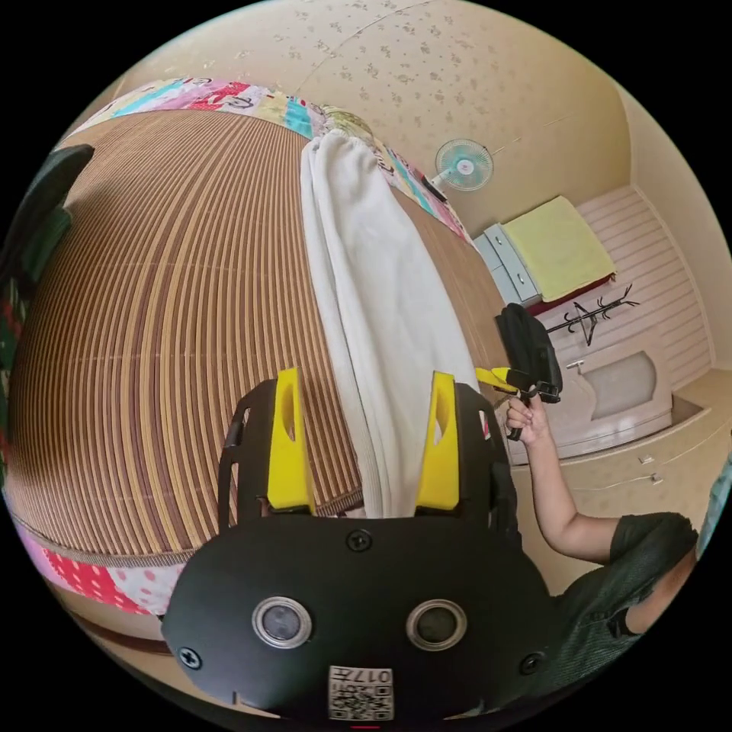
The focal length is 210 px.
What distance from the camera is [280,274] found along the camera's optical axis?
0.198 metres

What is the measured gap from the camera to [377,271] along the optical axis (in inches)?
10.74

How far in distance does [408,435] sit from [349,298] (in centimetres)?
15.4

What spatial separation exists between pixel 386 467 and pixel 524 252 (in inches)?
89.25

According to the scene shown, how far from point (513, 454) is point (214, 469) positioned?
2696 mm

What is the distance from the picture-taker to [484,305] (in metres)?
0.711

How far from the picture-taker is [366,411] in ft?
0.630

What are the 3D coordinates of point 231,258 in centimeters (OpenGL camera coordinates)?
(-13.3, 11.2, -16.7)

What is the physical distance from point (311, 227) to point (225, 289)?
0.144 meters

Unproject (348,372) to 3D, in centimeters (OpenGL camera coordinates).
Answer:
(-1.8, 0.1, -20.0)

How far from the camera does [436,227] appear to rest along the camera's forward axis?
0.666m

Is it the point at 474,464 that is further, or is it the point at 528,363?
the point at 528,363

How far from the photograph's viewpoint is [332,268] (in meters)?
0.225

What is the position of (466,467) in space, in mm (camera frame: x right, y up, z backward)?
(36, -34, -70)

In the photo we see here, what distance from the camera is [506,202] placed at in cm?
128.4

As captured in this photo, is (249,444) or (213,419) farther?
(213,419)

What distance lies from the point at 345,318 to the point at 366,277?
0.083 metres

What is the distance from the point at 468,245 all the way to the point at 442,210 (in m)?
0.230

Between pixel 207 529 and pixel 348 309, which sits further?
pixel 348 309

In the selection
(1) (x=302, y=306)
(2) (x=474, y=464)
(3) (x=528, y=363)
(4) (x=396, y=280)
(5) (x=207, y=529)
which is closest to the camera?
(2) (x=474, y=464)

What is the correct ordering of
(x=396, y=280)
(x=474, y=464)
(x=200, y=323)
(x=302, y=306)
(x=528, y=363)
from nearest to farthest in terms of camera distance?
(x=474, y=464), (x=200, y=323), (x=302, y=306), (x=396, y=280), (x=528, y=363)

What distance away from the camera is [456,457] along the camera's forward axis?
0.073 meters

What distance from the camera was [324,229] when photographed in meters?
0.233
